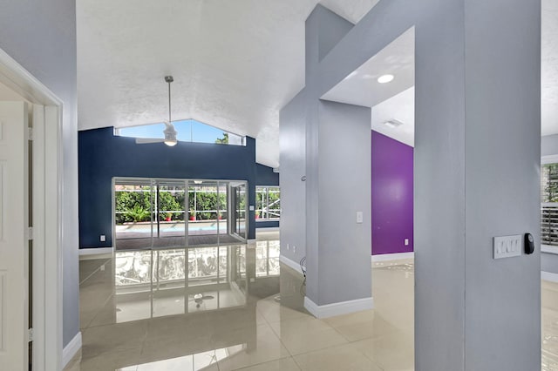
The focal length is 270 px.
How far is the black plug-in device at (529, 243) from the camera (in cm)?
162.3
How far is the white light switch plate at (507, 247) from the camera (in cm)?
155.4
